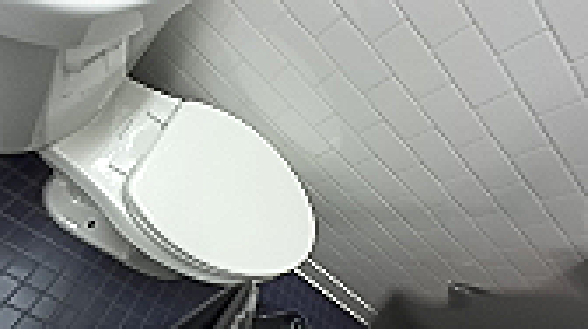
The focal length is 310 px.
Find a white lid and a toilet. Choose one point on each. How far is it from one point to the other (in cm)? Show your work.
White lid: pixel (218, 197), depth: about 66.6 cm
Toilet: pixel (173, 190), depth: about 60.5 cm
Gap across the image: about 7.7 cm
Depth gap = 66.6 - 60.5 = 6.1 cm
Total distance = sqrt(gap across the image^2 + depth gap^2) = sqrt(7.7^2 + 6.1^2) = 9.8 cm
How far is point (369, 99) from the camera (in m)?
0.677
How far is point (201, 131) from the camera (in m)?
0.701
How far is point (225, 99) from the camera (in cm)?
80.7
